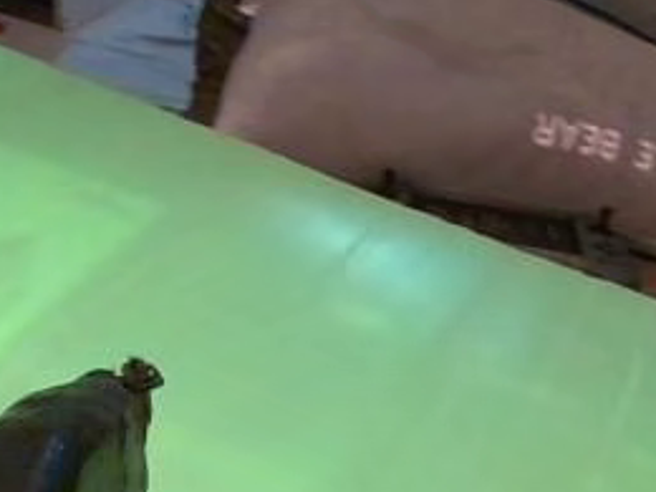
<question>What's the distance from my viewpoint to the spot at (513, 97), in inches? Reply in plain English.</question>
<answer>Seen from the camera, the spot at (513, 97) lies at a depth of 29.6 inches.</answer>
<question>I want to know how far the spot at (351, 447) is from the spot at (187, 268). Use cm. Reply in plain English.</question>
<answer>The estimated distance from the spot at (187, 268) to the spot at (351, 447) is 11.8 centimeters.</answer>
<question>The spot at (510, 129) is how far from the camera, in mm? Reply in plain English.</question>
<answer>Relative to the camera, the spot at (510, 129) sits at a depth of 742 millimeters.</answer>
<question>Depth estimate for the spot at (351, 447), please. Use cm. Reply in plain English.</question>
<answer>Relative to the camera, the spot at (351, 447) sits at a depth of 34.5 centimeters.</answer>
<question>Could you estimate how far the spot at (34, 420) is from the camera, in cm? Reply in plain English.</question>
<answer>The z-distance from the camera to the spot at (34, 420) is 8.0 centimeters.</answer>
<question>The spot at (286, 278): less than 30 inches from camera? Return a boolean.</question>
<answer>True</answer>
